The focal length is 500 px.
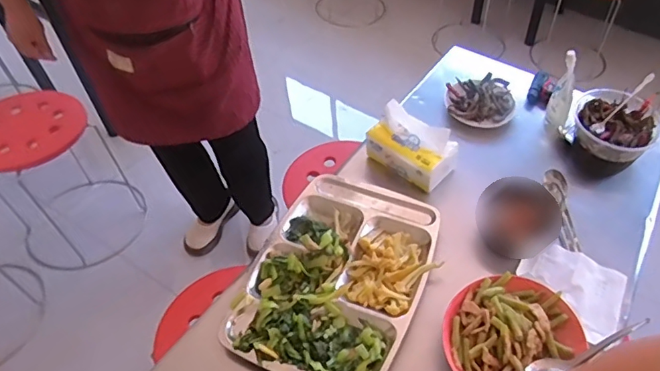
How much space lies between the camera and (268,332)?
0.695 m

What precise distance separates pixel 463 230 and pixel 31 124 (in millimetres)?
1224

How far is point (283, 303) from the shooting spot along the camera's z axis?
2.399 ft

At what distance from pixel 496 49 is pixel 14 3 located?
2.012 meters

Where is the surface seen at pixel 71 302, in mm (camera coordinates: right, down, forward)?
(-751, 347, 1623)

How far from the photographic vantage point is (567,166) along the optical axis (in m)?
0.950

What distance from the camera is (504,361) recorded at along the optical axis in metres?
0.640

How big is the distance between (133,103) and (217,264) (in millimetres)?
645

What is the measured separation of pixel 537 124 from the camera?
3.233 feet

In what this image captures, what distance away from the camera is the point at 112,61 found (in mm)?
1111

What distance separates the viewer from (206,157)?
1536 millimetres

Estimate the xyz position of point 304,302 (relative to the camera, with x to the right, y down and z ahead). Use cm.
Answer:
(-3.2, 16.6, 72.4)

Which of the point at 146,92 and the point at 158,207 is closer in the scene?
the point at 146,92

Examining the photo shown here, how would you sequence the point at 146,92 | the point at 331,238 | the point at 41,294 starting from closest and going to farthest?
the point at 331,238
the point at 146,92
the point at 41,294

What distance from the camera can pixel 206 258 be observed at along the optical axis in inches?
66.63

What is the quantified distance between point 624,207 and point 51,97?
4.970ft

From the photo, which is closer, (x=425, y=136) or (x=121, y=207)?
(x=425, y=136)

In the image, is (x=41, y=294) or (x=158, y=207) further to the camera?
(x=158, y=207)

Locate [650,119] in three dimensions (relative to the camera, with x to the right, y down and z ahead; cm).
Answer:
(60.6, -12.5, 86.1)

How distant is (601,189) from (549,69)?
1.631 metres

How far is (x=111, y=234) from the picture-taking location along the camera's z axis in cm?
172.1

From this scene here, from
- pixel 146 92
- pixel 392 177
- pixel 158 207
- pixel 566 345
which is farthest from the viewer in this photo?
pixel 158 207

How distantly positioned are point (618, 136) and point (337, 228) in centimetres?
55.0
